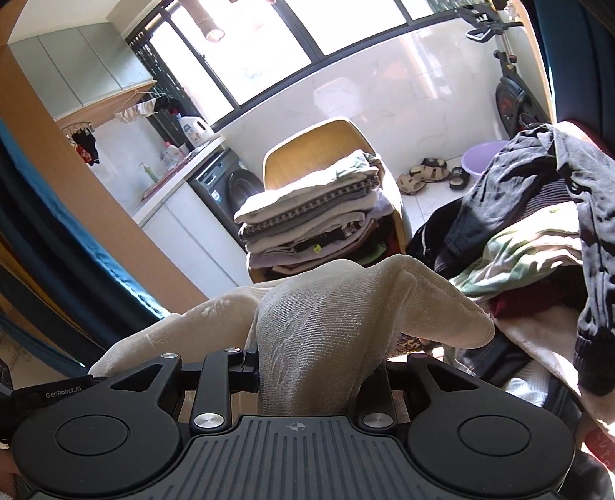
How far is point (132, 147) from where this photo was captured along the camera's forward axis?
5.687ft

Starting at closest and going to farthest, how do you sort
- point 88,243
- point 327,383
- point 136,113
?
point 327,383, point 88,243, point 136,113

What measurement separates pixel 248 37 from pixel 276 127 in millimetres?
722

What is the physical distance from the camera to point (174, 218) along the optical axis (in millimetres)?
1377

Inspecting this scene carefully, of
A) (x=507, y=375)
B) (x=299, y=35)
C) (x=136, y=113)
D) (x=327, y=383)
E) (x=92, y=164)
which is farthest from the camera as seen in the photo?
(x=136, y=113)

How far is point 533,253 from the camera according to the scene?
12.89 inches

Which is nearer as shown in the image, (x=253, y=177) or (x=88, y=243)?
(x=88, y=243)

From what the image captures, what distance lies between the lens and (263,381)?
0.285ft

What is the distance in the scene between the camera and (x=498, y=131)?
1460 millimetres

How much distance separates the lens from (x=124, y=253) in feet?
3.32

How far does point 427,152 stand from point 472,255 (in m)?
1.56

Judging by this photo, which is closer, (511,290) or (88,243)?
(511,290)

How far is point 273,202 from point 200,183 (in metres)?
0.94

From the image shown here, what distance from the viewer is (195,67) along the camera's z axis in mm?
1687

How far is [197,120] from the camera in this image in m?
1.87

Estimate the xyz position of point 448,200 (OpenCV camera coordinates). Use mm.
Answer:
(882, -389, 1453)

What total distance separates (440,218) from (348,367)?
2.141 ft

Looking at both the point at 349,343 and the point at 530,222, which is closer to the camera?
the point at 349,343

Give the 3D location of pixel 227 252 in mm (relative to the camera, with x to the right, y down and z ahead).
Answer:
(-399, -94, 1670)

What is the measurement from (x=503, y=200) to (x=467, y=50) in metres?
1.60

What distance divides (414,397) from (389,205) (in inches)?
27.05

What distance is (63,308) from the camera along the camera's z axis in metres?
0.82

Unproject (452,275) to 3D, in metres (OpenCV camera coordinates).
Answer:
(0.336, 0.015, 0.550)
